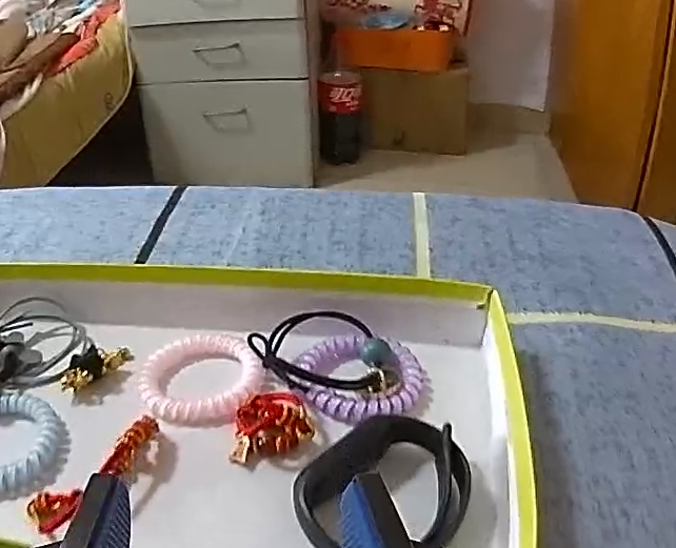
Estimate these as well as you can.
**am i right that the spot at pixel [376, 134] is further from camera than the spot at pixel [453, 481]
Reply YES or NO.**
YES

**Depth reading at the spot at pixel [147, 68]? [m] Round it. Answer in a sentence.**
The camera sees the spot at pixel [147, 68] at a depth of 1.3m.

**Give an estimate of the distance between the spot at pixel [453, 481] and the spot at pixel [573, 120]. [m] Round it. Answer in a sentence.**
The real-world distance between the spot at pixel [453, 481] and the spot at pixel [573, 120] is approximately 1.4m.

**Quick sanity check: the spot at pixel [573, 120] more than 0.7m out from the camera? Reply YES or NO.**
YES

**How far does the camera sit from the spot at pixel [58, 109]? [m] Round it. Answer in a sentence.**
The picture puts the spot at pixel [58, 109] at a depth of 1.1m.

